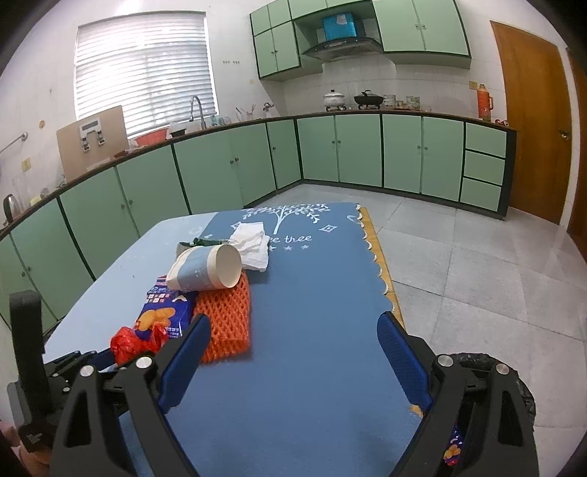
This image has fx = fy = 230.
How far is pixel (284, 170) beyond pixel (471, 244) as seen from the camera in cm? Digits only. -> 118.0
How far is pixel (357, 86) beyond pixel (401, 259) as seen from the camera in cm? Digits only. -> 99.6
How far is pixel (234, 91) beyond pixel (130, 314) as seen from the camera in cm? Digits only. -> 189.1
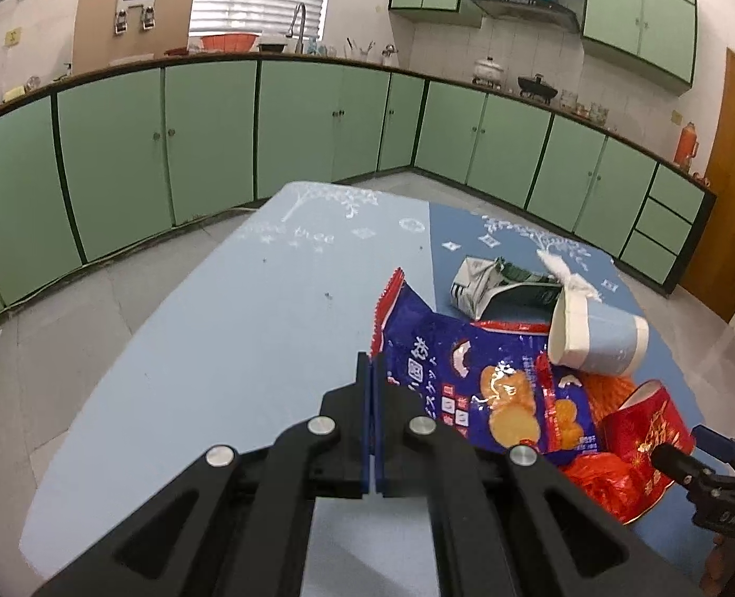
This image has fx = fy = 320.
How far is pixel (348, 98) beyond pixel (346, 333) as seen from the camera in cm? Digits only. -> 130.3
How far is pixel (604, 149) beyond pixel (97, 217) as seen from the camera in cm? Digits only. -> 50.5
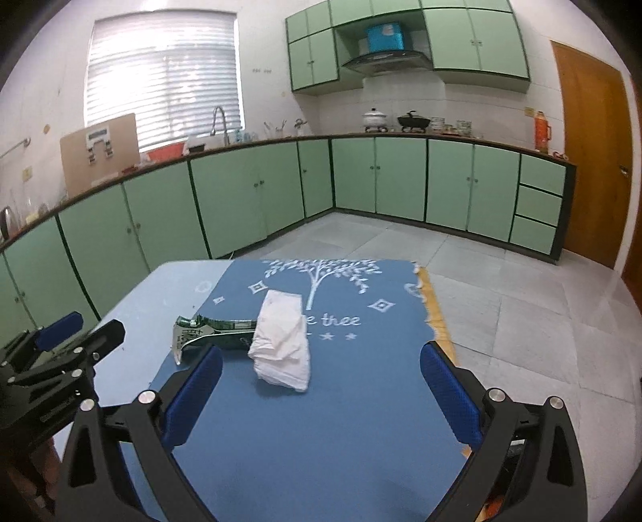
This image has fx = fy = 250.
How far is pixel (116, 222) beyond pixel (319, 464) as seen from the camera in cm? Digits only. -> 84.6
